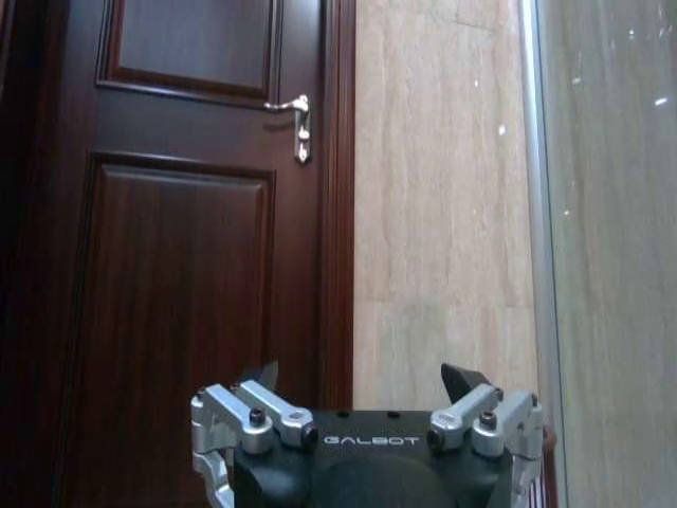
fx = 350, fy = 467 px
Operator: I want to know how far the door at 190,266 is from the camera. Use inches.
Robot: Looks like 33.4 in.
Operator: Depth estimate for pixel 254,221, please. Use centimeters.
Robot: Approximately 89.1 cm.
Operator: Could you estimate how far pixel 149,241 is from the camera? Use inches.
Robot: It's about 32.9 in away.
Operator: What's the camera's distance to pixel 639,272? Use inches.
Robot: That's 36.0 in.
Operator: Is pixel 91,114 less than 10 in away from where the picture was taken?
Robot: No
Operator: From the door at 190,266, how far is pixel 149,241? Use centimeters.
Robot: Best guess: 10.6 cm.
